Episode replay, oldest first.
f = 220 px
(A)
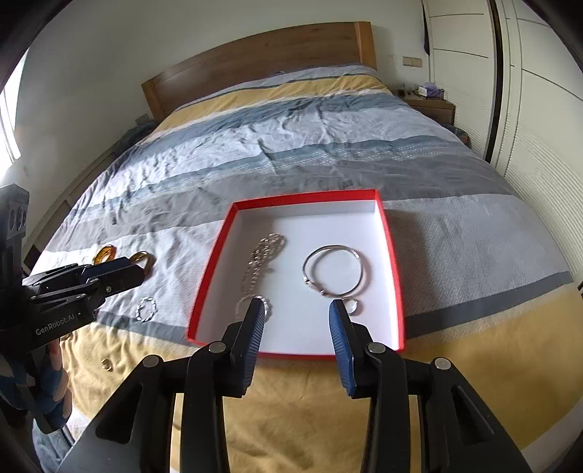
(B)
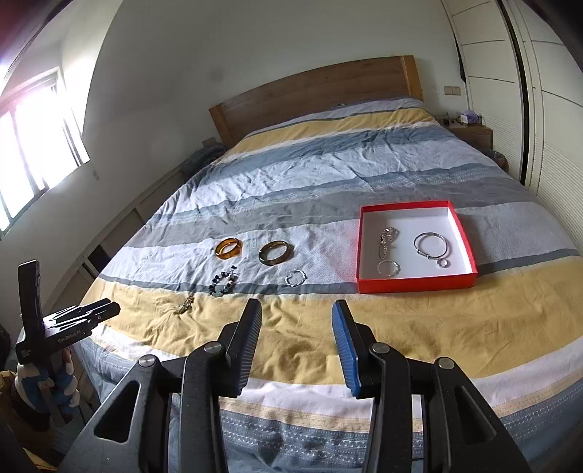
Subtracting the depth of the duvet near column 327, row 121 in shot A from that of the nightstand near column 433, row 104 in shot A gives 43.0 centimetres.
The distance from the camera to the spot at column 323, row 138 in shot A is 52.5 centimetres.
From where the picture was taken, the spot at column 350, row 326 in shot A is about 9.4 centimetres away.
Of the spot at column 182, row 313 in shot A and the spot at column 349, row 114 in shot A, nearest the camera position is the spot at column 182, row 313 in shot A.
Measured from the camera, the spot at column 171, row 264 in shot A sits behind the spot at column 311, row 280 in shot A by 6.1 centimetres.
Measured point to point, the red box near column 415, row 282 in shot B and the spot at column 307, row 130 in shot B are 134.0 centimetres apart.
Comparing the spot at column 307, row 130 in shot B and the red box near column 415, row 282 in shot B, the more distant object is the spot at column 307, row 130 in shot B.
